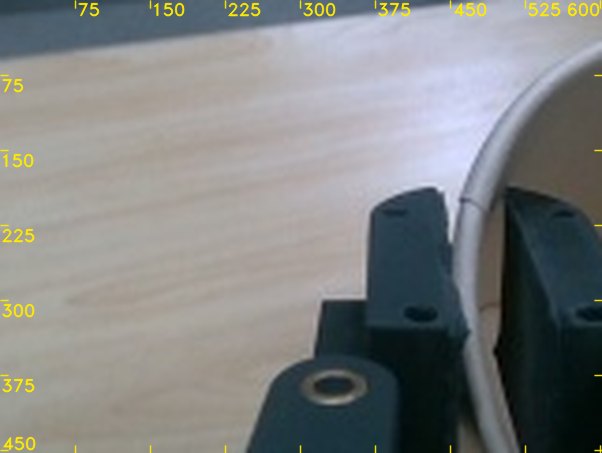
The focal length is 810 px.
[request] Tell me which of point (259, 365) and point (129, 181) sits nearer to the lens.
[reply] point (259, 365)
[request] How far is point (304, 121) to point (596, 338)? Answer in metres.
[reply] approx. 0.354 meters
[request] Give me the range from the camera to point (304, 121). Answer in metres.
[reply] approx. 0.420 meters
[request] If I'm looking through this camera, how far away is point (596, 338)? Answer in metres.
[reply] approx. 0.073 meters
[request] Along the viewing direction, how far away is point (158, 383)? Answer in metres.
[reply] approx. 0.299 meters
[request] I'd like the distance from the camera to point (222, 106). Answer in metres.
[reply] approx. 0.425 meters
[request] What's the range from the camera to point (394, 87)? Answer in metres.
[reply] approx. 0.448 meters
